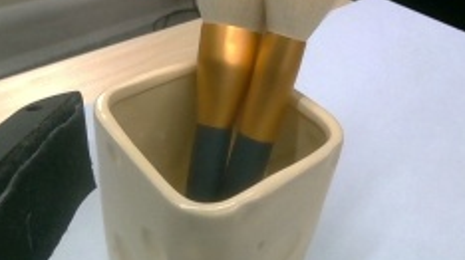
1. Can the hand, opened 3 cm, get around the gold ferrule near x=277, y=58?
yes
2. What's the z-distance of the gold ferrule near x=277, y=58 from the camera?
about 17.8 cm
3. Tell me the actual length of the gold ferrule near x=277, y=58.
about 4.5 cm
